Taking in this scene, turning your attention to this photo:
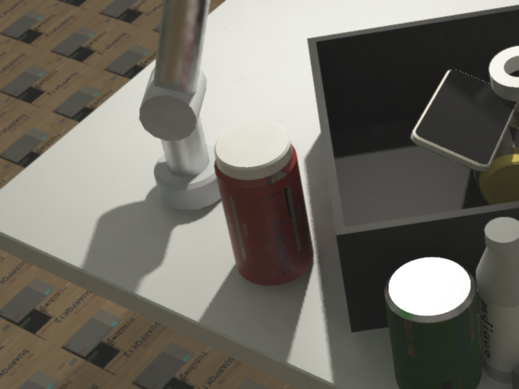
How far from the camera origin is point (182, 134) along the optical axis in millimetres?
1355

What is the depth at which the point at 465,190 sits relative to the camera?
4.499ft

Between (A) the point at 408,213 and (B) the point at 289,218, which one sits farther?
(A) the point at 408,213

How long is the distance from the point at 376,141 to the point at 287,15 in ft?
0.913

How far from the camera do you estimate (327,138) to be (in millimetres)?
1278

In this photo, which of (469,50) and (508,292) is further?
(469,50)

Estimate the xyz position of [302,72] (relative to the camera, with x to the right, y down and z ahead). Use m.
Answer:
(0.048, -0.138, 1.569)

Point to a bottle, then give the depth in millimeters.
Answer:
[499,299], 1117 millimeters

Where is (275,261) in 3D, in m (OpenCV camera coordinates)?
(0.015, 0.062, 1.287)

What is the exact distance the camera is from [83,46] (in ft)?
9.478

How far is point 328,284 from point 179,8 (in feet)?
0.958

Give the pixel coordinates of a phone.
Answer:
(465, 121)

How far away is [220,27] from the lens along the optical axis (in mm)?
1665

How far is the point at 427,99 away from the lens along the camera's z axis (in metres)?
1.454

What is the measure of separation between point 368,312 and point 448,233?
111mm

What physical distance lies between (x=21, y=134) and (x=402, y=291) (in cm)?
167.4

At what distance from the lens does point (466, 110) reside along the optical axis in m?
1.315

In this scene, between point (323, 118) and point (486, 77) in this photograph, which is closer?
point (323, 118)

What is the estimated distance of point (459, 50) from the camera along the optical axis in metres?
1.416
